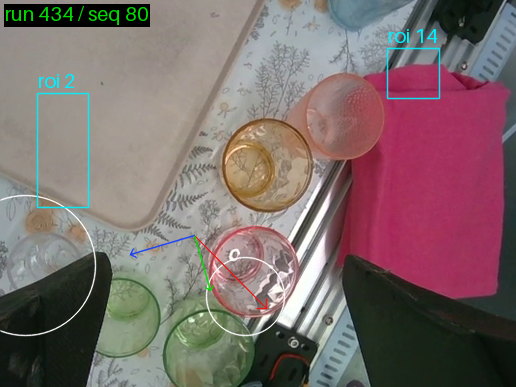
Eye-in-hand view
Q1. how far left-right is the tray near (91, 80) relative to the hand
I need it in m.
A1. Just about 0.140m left.

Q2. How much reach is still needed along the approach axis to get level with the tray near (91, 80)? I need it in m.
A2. Approx. 0.274m.

